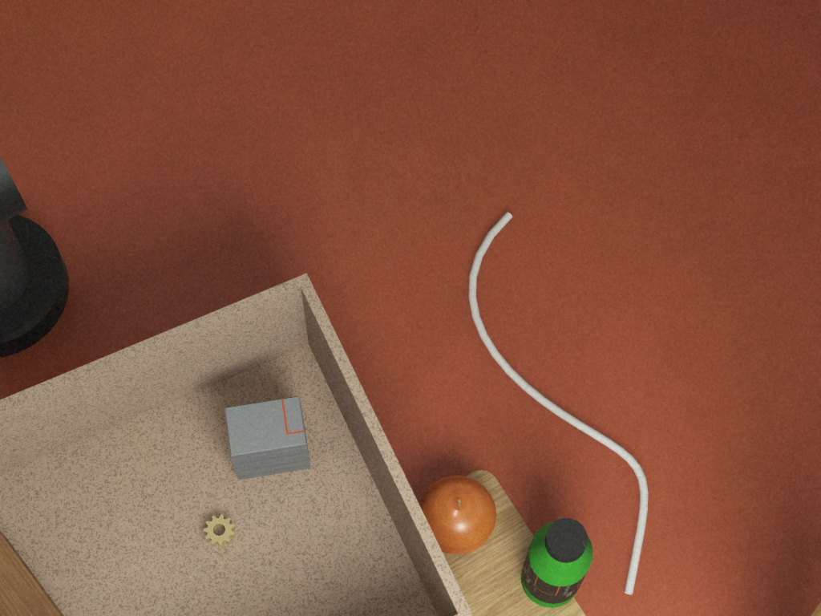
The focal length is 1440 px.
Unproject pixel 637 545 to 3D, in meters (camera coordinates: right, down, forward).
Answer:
(0.183, 0.192, 1.162)

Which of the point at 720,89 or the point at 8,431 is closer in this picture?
the point at 8,431

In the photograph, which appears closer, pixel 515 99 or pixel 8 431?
pixel 8 431

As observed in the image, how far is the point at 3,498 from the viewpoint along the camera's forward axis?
1.174m

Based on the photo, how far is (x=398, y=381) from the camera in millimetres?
1225

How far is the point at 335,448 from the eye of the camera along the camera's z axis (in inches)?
47.04

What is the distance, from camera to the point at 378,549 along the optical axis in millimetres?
1160

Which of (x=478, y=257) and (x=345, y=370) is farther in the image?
(x=478, y=257)

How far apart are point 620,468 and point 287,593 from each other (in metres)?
0.292

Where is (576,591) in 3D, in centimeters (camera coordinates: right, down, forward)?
(12.9, 22.1, 112.5)

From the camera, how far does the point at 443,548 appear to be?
1.129 m

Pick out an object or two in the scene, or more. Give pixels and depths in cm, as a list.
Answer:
- bottle (556, 563): 105.4 cm

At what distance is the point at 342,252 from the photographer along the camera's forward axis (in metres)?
1.274

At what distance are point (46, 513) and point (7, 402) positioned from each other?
0.422 ft

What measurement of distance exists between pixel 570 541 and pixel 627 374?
0.231 metres

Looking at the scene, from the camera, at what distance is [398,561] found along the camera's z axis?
115.7 centimetres

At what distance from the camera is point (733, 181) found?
4.290ft

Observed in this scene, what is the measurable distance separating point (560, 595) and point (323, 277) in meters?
0.351
